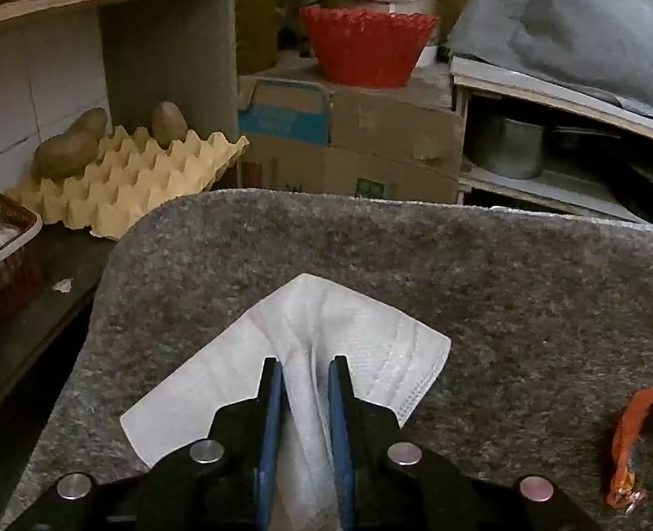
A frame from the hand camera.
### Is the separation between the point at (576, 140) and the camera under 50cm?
No.

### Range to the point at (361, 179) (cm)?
About 65cm.

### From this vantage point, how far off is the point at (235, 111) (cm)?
About 64cm.

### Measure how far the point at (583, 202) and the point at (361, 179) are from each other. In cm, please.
About 46cm.

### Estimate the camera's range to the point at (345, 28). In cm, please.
About 59cm.

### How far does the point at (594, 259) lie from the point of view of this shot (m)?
About 0.30m.

